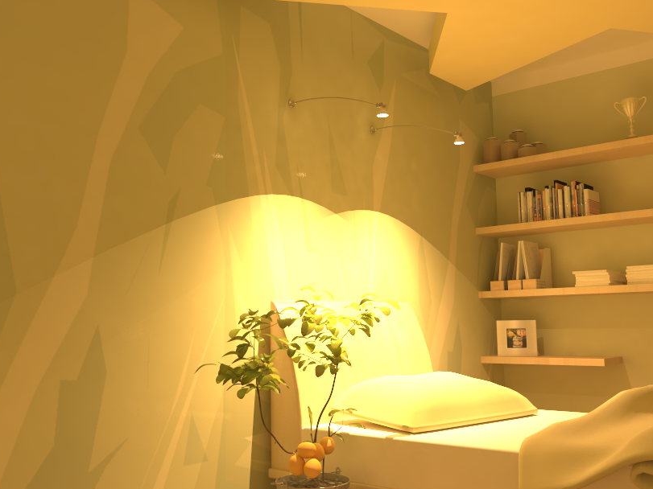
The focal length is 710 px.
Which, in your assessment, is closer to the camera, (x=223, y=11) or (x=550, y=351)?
(x=223, y=11)

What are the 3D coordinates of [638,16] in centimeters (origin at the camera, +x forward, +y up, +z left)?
(324, 103, -141)

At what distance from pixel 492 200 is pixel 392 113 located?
1175 mm

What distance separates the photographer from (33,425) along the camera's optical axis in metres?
2.21

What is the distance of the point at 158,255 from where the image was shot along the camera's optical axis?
262 centimetres

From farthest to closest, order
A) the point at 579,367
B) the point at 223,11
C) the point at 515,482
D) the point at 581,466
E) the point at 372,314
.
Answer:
the point at 579,367
the point at 223,11
the point at 372,314
the point at 515,482
the point at 581,466

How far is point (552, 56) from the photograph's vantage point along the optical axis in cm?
439

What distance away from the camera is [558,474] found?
2.06 meters

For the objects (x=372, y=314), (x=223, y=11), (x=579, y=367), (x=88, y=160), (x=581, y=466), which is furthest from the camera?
(x=579, y=367)

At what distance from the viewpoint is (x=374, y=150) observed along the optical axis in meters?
3.73

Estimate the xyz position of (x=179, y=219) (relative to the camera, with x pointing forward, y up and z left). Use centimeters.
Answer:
(271, 10, 56)

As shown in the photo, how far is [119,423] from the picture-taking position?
2.44 metres

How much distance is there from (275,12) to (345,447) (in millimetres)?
1920

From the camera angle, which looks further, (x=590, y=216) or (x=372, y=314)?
(x=590, y=216)

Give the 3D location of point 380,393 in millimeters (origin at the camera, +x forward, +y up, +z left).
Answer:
(2835, -593, -214)

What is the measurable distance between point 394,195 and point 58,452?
2.19 meters

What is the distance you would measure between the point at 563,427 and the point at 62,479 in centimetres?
160

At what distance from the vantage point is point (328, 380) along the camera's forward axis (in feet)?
9.87

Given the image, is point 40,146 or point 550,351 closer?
point 40,146

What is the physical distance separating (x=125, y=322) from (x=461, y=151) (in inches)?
104

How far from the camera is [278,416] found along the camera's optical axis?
2.91 metres

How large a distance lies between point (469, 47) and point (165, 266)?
1.93m

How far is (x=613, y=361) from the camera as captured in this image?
4.04 metres
